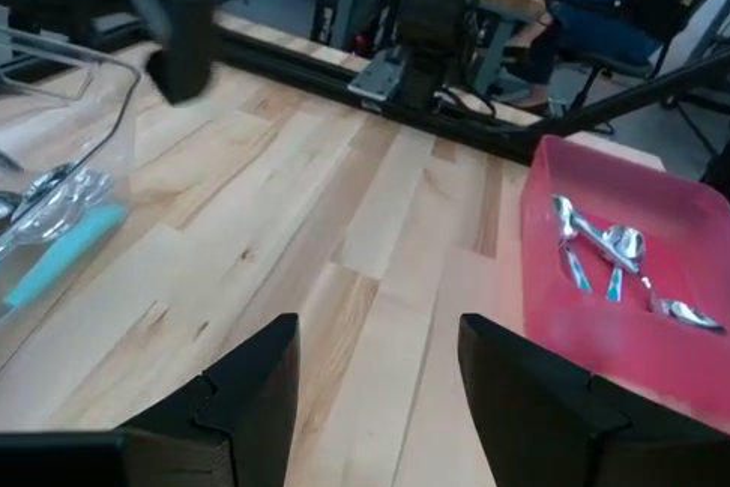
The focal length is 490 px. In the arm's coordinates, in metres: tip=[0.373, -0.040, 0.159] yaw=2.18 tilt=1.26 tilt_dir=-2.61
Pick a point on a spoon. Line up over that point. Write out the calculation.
Spoon: pixel (568, 226)
Spot straight below the gripper: below the image
Offset right in the image: about 0.261 m
Offset up in the image: about 0.322 m
Image right, in the arm's axes = (cos(yaw), sin(yaw)) = (cos(2.18), sin(2.18)) = (-0.572, 0.820)
Image up, in the arm's axes = (-sin(yaw), cos(yaw)) = (-0.820, -0.572)
Move = offset right * image right + offset up * image up = 0.261 * (-0.572, 0.820) + 0.322 * (-0.820, -0.572) = (-0.413, 0.030) m
Goal = tip + move = (0.373, -0.040) + (-0.413, 0.030) = (-0.040, -0.010) m
Distance to move = sqrt((-0.413)^2 + 0.030^2) = 0.414 m
Lined up already (within 0.02 m)? 0.414 >= 0.02, so no
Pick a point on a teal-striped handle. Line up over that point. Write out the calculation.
Teal-striped handle: pixel (616, 286)
Spot straight below the gripper: below the image
Offset right in the image: about 0.281 m
Offset up in the image: about 0.245 m
Image right, in the arm's axes = (cos(yaw), sin(yaw)) = (cos(2.18), sin(2.18)) = (-0.572, 0.820)
Image up, in the arm's axes = (-sin(yaw), cos(yaw)) = (-0.820, -0.572)
Move = offset right * image right + offset up * image up = 0.281 * (-0.572, 0.820) + 0.245 * (-0.820, -0.572) = (-0.362, 0.090) m
Goal = tip + move = (0.373, -0.040) + (-0.362, 0.090) = (0.011, 0.050) m
Distance to move = sqrt((-0.362)^2 + 0.090^2) = 0.373 m
Lined up already (within 0.02 m)? 0.373 >= 0.02, so no
